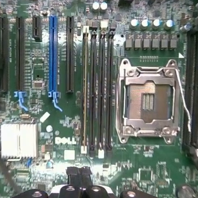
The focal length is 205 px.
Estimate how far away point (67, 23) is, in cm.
24.2
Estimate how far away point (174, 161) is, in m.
0.25
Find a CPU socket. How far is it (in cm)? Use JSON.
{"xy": [147, 100], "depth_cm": 24.9}
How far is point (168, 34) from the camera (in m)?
0.24
